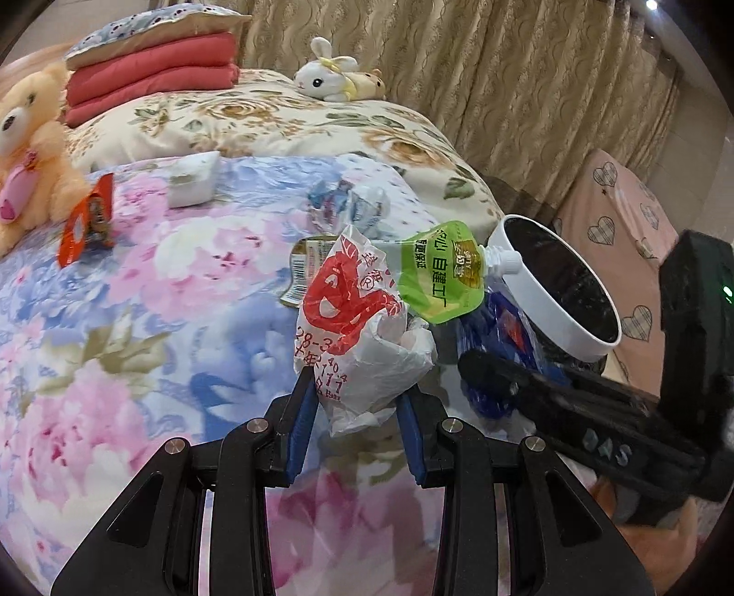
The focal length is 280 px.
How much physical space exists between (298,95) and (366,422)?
79.1 cm

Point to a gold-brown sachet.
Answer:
[305, 271]

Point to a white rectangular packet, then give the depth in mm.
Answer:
(193,179), 220 mm

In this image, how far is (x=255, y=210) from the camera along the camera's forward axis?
0.818 feet

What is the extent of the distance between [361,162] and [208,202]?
23.8 cm

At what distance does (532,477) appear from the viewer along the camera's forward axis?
50 mm

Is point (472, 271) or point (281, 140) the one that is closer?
point (472, 271)

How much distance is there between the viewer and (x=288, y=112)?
47.5 centimetres

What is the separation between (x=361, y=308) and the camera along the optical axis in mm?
97

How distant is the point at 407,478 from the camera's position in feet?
0.386

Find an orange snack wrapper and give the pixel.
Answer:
(87, 220)

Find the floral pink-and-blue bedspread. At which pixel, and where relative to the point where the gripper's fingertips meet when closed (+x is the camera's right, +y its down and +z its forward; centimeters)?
(138, 321), offset (-13.9, -2.2, 1.5)

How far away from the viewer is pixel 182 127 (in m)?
0.376

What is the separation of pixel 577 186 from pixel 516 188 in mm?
466

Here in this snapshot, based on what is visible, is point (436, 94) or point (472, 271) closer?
point (472, 271)

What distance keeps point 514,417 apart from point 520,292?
0.125 m

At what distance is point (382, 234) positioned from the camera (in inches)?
10.31

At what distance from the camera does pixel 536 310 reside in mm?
209

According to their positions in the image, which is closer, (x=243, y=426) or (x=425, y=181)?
(x=243, y=426)

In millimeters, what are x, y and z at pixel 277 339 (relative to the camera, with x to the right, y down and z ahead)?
(-45, 22, 163)

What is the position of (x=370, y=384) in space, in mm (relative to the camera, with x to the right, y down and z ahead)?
(6, 28, 92)
